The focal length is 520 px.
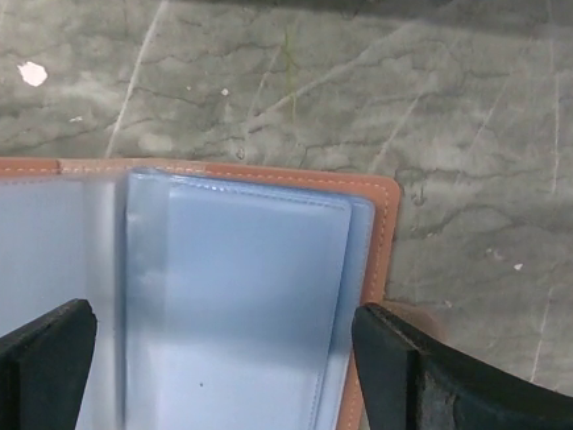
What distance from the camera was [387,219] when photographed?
16.4 cm

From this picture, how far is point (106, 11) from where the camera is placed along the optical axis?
14.3cm

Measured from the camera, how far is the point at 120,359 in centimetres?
15.9

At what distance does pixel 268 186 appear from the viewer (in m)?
0.153

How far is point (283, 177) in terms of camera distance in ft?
0.519

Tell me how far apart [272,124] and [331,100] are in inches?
0.72

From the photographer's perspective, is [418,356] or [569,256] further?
[569,256]

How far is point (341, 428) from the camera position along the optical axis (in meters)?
0.184

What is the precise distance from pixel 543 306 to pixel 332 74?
0.340 ft

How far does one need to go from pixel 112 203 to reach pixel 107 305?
0.032 metres

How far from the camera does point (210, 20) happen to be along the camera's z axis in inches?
5.73

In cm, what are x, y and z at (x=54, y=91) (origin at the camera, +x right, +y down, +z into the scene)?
(-6.7, -3.6, 14.7)

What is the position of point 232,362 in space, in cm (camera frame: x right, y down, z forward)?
(-1.7, 4.6, 15.8)

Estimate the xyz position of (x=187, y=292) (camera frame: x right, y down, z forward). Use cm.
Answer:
(-3.0, 2.3, 15.1)

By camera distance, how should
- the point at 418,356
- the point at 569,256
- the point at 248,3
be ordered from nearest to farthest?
the point at 418,356, the point at 248,3, the point at 569,256

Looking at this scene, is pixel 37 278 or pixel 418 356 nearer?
pixel 418 356

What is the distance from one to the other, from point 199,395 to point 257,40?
4.29 inches

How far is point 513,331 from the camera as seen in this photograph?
0.178 metres

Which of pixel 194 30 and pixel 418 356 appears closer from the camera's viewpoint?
pixel 418 356

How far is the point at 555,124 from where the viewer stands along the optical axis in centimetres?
16.0

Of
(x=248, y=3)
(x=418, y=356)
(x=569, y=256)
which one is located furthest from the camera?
(x=569, y=256)

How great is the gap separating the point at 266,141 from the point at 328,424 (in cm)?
9.4

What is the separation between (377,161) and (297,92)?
0.032m
